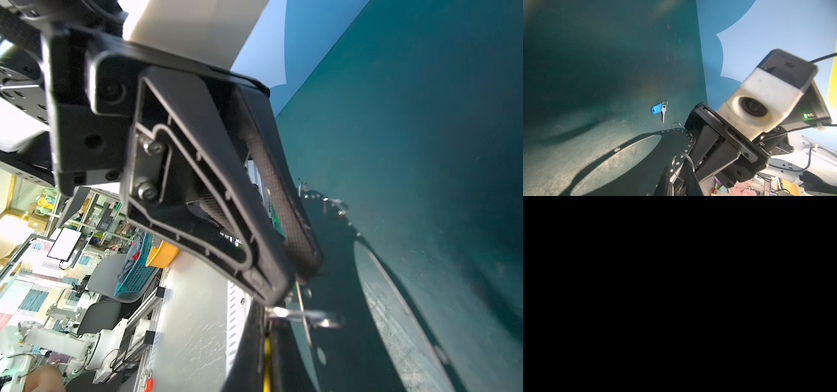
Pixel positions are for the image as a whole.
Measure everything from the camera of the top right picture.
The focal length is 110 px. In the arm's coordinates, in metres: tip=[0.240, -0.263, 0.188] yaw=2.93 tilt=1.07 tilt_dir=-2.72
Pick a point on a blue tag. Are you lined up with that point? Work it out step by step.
Blue tag: pixel (659, 109)
Spot straight below the gripper: (593, 146)
Error right in the picture ≈ 0.159 m
Error up in the picture ≈ 0.069 m
Picture right, in the arm's axes = (cos(yaw), sin(yaw)) = (cos(2.93), sin(2.93)) = (-0.978, 0.210)
Picture up, in the arm's axes = (-sin(yaw), cos(yaw)) = (-0.210, -0.978)
Move = error right × picture right + error up × picture up = 0.159 × (-0.978, 0.210) + 0.069 × (-0.210, -0.978) = (-0.170, -0.034) m
New position = tip + move = (0.240, -0.263) + (-0.170, -0.034) = (0.070, -0.297) m
Length of the move = √((-0.170)² + (-0.034)²) = 0.173 m
Lined up (within 0.02 m)? 0.173 ≥ 0.02, so no
